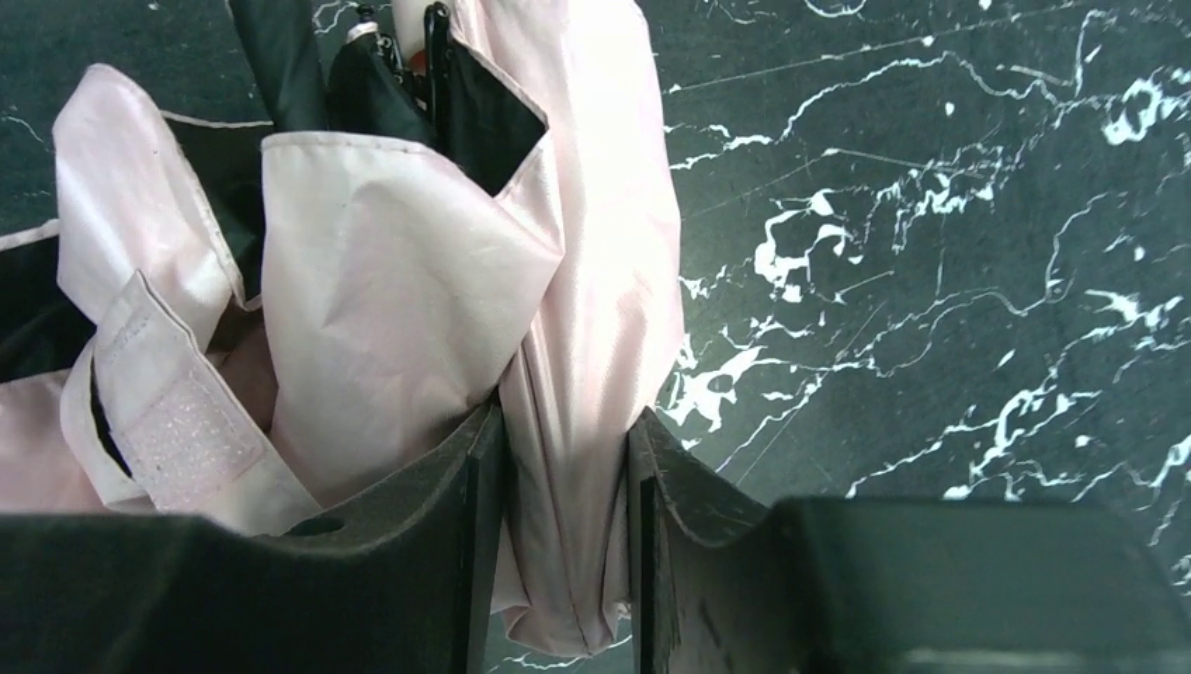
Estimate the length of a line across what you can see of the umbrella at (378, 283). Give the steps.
True size ≈ 10.9 cm
Edges: (58, 220), (677, 343)
Size in pixels = √((677 - 58)² + (343 - 220)²) = 631 px
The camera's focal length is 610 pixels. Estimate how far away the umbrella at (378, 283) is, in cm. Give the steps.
Depth = focal length · true size / size in pixels = 610 · 10.9 / 631 = 10.5 cm
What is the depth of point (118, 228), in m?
0.090
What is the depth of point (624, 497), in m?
0.129
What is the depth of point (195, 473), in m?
0.092
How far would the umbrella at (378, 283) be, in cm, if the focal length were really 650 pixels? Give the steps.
Depth = focal length · true size / size in pixels = 650 · 10.9 / 631 = 11.2 cm
